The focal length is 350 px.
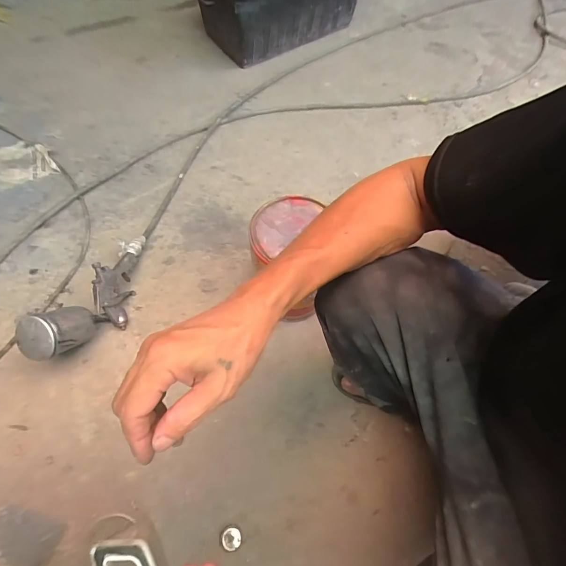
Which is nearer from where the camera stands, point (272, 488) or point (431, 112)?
point (272, 488)

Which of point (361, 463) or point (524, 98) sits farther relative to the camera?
point (524, 98)

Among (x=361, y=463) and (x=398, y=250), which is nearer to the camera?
(x=398, y=250)

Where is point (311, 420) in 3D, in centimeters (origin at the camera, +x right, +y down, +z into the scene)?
(5.2, 25.4, 65.2)

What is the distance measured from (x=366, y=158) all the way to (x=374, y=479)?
737 millimetres

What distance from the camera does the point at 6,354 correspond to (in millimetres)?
678

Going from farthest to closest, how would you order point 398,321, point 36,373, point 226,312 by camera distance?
point 36,373, point 398,321, point 226,312

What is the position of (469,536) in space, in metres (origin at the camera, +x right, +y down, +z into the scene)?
(0.163, 0.221, 0.310)

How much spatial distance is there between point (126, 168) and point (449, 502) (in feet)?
3.133

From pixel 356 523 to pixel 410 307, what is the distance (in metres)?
0.457

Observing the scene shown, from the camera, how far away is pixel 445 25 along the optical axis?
1.070 m

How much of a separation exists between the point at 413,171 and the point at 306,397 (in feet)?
1.532

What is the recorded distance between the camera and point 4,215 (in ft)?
2.705

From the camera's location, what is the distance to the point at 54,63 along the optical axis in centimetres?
97.4

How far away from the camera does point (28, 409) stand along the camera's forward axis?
64.0 centimetres

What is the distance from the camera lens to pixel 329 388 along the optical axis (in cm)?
67.3

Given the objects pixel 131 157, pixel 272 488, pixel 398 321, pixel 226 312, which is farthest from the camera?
pixel 131 157

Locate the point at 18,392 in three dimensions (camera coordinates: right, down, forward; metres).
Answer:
(-0.491, 0.203, 0.651)

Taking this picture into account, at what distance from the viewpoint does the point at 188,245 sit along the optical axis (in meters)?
0.829

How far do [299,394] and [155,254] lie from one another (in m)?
0.458

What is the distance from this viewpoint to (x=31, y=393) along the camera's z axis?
25.66 inches

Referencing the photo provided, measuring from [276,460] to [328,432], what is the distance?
0.345 ft

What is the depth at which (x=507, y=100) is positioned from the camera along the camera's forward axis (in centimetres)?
94.4
